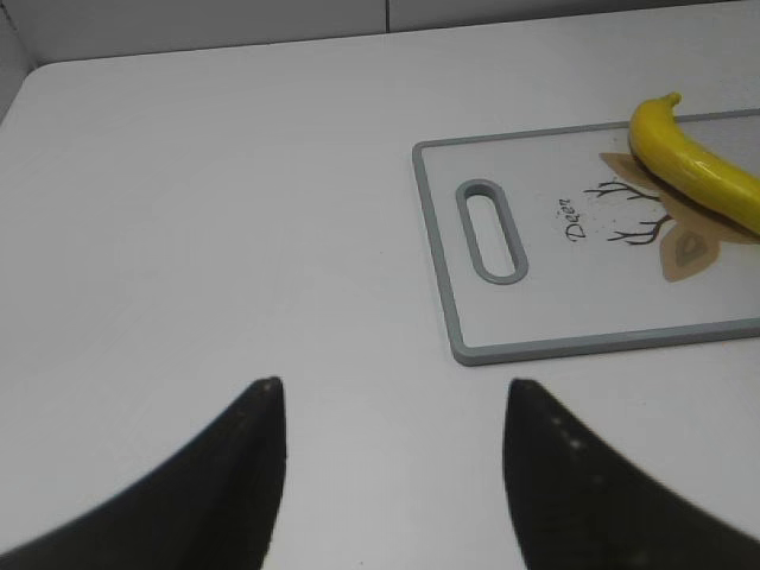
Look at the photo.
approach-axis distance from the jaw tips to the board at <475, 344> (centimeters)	24.0
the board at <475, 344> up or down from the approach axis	down
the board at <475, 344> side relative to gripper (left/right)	right
